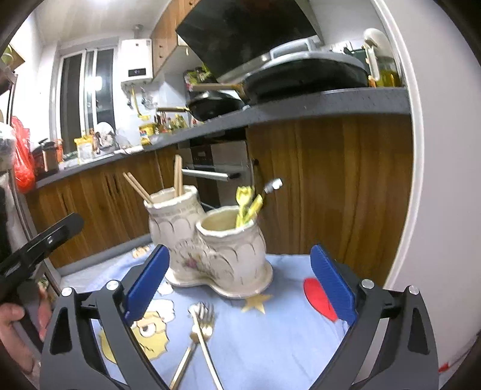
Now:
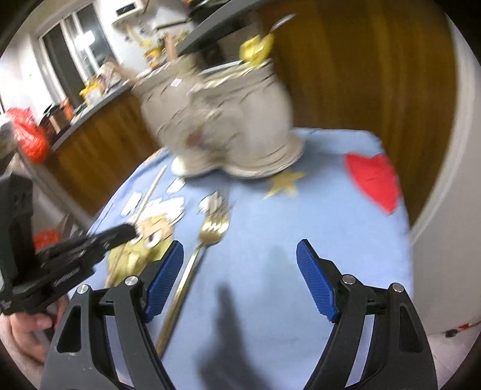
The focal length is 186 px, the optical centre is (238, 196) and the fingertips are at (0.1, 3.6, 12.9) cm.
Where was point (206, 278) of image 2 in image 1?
[197, 371]
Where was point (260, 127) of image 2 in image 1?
[244, 267]
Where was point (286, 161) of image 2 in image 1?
[259, 287]
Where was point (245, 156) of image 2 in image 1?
[230, 285]
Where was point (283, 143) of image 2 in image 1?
[259, 274]
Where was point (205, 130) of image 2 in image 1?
[202, 260]
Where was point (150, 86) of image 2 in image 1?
[161, 212]
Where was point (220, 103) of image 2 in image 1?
[217, 247]
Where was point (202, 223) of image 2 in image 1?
[191, 325]
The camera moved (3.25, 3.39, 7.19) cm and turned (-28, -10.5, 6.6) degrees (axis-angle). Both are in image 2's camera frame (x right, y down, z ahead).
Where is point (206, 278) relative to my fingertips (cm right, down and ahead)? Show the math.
Same point in image 1: (197, 371)
Lens distortion: too large to triangulate
Depth by eye ≈ 14.3 cm
Right of the camera ≈ -2.7 cm
Down from the camera ≈ 6.9 cm
From the fingertips = (right, down, depth) − fingertips = (-2.7, 6.9, 14.3) − (0.1, 3.6, 12.9) = (-2.8, 3.3, 1.4) cm
Between the fingers? no
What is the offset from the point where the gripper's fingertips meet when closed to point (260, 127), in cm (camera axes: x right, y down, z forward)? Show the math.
Same point in image 1: (244, 267)
Lens distortion: too large to triangulate
Depth by eye ≈ 15.1 cm
Right of the camera ≈ 1.9 cm
Down from the camera ≈ -6.0 cm
From the fingertips = (right, down, depth) − fingertips = (1.9, -6.0, 15.1) − (0.1, 3.6, 12.9) = (1.8, -9.6, 2.2) cm
Between the fingers? no
